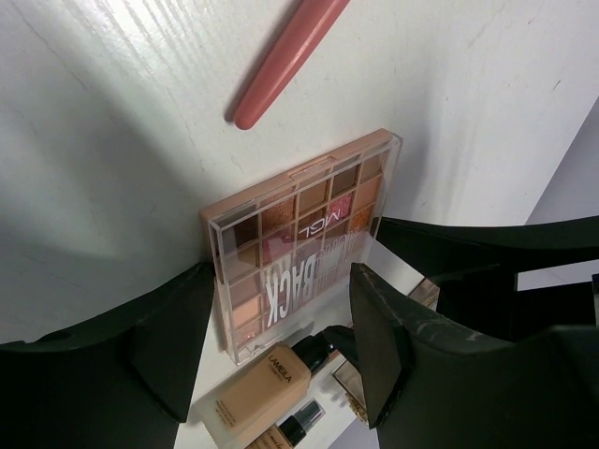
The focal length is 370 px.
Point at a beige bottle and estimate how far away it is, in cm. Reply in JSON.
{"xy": [236, 412], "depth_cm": 21.5}
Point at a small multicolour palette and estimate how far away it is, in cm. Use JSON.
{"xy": [287, 236], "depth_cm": 16.2}
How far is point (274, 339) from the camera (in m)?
0.232
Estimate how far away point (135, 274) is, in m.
0.127
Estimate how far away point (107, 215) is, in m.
0.106
